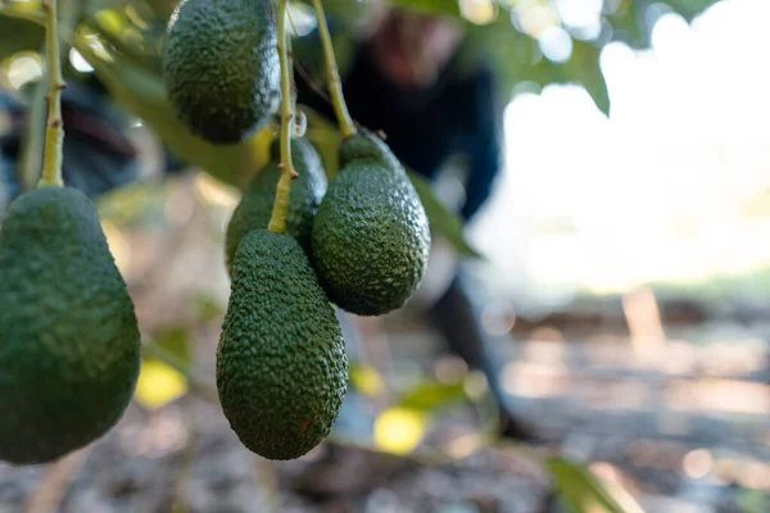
the unripe green avocado @ column 279, row 350 tip-to-tip length (metres): 0.093
width of the unripe green avocado @ column 279, row 350 (metres): 0.051
the unripe green avocado @ column 279, row 350 depth value (metres): 0.346
